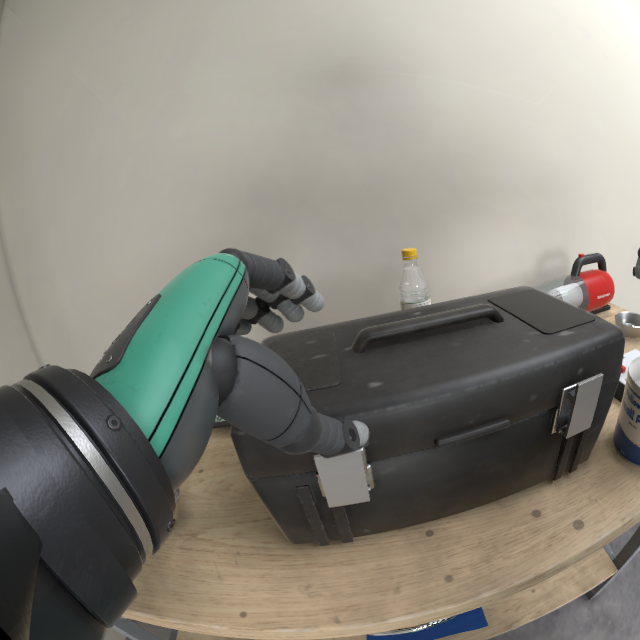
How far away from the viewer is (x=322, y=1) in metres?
0.519

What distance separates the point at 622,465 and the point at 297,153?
0.815 meters

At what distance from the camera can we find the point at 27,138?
58.0cm

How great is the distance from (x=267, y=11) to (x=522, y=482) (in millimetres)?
1039

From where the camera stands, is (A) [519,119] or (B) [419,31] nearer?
(B) [419,31]

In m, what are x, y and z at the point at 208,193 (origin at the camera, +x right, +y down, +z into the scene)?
(-0.261, -0.296, 0.682)

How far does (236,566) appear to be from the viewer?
26.9cm

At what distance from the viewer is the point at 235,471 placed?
16.73 inches

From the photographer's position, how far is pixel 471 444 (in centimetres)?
24.1

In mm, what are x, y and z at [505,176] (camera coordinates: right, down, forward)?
(476, -368, 672)

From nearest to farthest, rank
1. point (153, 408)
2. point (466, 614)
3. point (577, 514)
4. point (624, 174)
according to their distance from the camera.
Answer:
point (153, 408) → point (577, 514) → point (466, 614) → point (624, 174)

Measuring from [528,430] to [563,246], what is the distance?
77.6 cm

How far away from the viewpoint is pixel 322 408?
23.7cm

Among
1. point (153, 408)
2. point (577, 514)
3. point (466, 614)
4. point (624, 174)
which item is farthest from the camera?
point (624, 174)

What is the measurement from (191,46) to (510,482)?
1.043 m

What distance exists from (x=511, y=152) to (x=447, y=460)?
0.788 metres

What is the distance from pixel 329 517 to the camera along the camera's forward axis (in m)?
0.270

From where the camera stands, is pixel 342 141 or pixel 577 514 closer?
pixel 577 514

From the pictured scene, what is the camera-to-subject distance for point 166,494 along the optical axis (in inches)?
2.39

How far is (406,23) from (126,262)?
37.57 inches

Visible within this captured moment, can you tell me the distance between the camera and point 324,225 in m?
0.714

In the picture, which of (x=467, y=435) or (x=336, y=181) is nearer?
(x=467, y=435)

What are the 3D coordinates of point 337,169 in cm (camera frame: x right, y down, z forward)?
(4.0, -34.1, 67.3)
